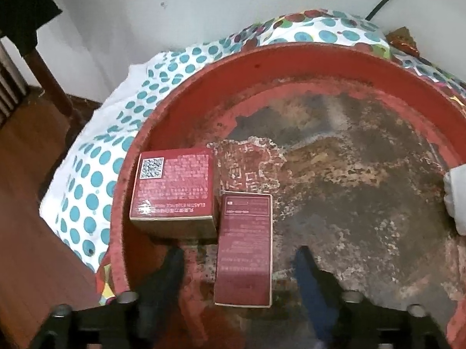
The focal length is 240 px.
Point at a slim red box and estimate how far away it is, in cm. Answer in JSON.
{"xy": [243, 284], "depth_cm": 11.0}
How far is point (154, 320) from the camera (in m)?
0.06
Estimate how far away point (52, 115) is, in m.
1.21
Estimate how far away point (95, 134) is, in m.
0.40
